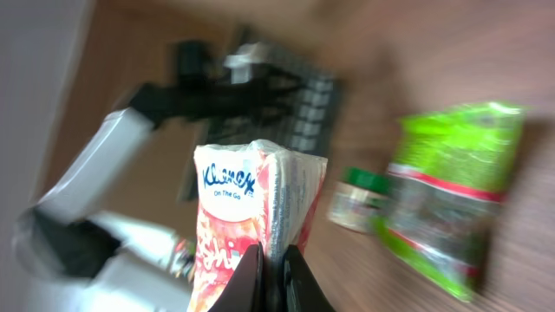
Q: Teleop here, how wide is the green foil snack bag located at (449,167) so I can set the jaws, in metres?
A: 0.122 metres
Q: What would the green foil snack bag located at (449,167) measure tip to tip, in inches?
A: 7.1 inches
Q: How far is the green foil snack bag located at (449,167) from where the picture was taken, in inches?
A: 11.5 inches
